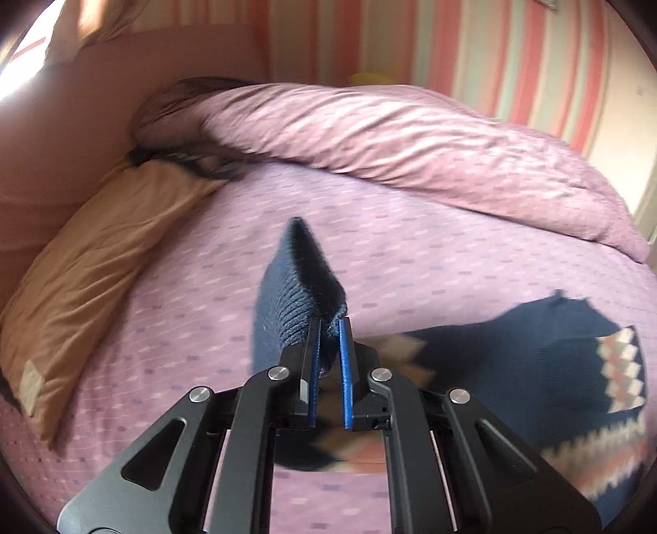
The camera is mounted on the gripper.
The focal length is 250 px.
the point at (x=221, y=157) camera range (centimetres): 62
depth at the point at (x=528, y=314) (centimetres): 31
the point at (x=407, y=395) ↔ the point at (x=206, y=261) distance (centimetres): 41
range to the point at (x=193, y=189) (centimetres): 50
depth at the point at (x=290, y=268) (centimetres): 15
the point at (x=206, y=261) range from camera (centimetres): 40
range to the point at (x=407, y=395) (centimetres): 6
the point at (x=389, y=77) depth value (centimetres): 108
